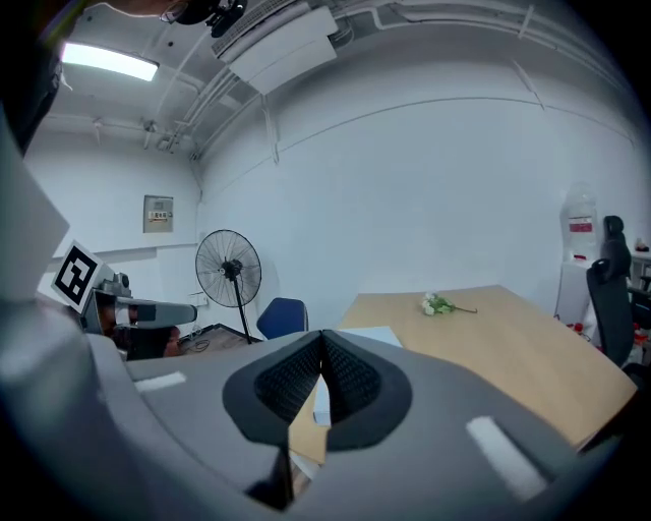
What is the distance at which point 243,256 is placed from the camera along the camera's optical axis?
1360 millimetres

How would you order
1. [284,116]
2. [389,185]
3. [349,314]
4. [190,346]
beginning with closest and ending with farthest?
[349,314], [389,185], [284,116], [190,346]

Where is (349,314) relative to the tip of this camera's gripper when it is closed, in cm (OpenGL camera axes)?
(14.5, -25.2, -65.5)

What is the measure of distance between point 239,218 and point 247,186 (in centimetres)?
36.0

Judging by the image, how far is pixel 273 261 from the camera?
1.400 m

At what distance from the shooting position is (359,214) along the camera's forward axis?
101.4 centimetres

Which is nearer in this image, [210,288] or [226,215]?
[210,288]

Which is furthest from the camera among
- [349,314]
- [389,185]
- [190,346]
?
[190,346]

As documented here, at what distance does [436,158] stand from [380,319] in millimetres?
1022

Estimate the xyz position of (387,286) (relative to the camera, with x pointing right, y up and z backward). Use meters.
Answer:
(0.429, -0.202, -0.973)

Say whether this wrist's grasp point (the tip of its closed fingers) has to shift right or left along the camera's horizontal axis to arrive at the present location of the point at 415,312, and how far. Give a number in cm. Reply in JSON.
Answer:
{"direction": "right", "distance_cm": 44.7}

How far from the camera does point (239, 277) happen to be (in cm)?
142.2

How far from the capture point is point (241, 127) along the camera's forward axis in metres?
1.509

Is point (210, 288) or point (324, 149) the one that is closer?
point (324, 149)

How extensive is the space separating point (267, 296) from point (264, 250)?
0.467 metres

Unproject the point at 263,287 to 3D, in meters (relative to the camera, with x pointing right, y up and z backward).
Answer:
(-0.595, -0.318, -1.490)

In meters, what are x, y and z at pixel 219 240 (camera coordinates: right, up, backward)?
(-0.964, 0.144, -1.278)

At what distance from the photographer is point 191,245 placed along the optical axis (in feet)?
6.337

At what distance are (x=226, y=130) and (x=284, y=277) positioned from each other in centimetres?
218.4

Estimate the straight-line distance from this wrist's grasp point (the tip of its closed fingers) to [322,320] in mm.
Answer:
1207

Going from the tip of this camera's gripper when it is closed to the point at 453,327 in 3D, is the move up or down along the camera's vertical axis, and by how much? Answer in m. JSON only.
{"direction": "down", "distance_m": 0.222}

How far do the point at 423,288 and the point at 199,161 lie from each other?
3432 mm

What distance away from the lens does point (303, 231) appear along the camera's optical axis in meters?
1.224

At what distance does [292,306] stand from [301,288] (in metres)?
0.375

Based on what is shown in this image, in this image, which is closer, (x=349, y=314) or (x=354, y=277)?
(x=349, y=314)

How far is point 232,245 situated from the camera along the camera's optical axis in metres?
1.312

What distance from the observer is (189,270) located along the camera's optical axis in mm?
1884
